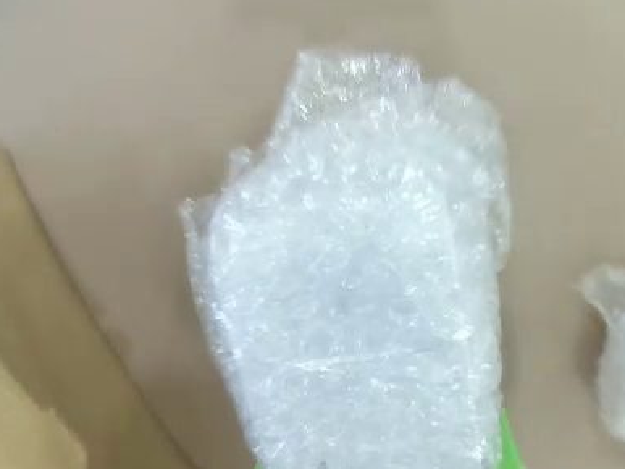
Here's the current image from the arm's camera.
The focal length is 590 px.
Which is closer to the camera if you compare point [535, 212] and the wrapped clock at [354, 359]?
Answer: The wrapped clock at [354, 359] is nearer.
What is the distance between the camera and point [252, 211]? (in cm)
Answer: Roughly 10.6 centimeters from the viewpoint.
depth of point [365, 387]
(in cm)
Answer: About 10.8 centimeters.
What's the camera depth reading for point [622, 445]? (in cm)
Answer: Depth: 27.2 centimeters.
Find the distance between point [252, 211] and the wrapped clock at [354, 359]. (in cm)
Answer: 3.3 centimeters
